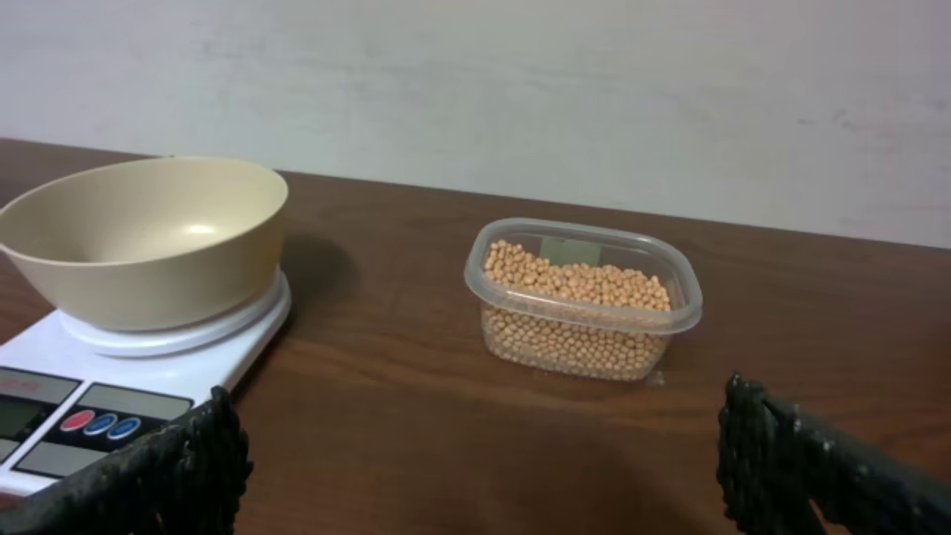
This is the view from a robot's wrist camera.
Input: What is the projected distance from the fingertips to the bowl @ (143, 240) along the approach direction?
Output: 27.6 centimetres
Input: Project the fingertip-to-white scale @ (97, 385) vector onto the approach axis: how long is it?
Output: 15.5 centimetres
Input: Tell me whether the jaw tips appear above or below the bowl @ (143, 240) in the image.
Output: Below
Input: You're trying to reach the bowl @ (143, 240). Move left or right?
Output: Left
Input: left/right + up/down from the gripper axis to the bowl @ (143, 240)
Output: Left: 26.0 centimetres, then down: 6.7 centimetres
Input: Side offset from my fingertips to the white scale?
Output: Left: 22.4 centimetres
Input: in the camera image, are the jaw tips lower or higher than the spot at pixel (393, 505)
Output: Higher
